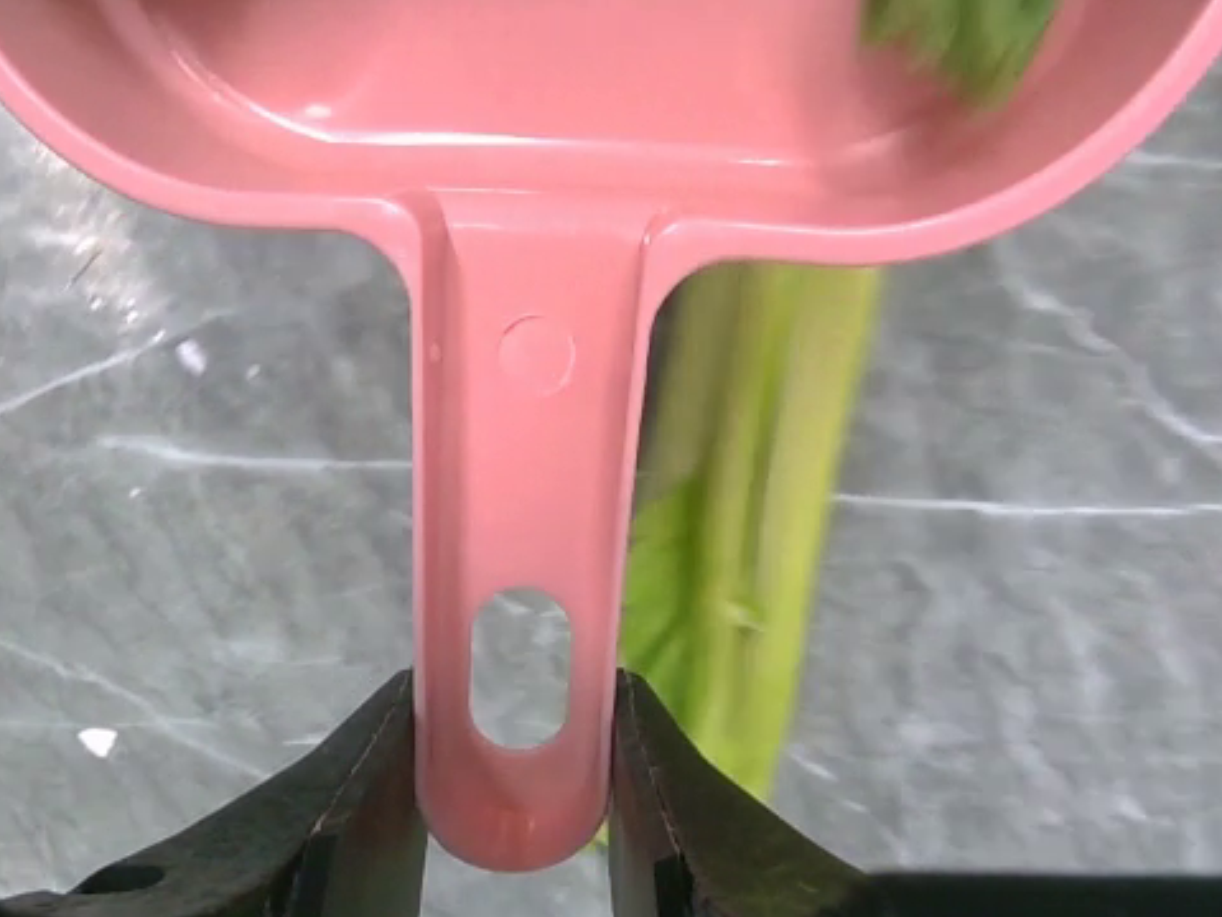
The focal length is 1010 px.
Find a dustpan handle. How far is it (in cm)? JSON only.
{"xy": [525, 299], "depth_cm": 11.3}
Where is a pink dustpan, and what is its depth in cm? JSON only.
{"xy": [553, 141], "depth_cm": 13.0}
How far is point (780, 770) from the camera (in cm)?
29.6
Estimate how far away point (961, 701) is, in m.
0.30
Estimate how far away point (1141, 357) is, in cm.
28.5
